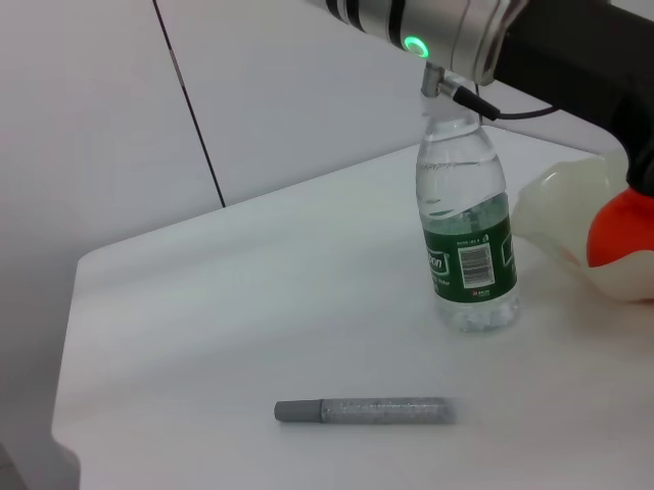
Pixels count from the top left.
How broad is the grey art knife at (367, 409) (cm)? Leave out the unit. 1.5
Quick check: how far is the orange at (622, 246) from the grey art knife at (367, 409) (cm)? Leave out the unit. 20.8
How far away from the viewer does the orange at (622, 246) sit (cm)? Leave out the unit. 42.6
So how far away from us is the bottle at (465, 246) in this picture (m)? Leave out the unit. 0.409
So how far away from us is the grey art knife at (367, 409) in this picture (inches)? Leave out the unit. 14.9
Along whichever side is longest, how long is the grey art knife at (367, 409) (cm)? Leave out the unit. 11.4
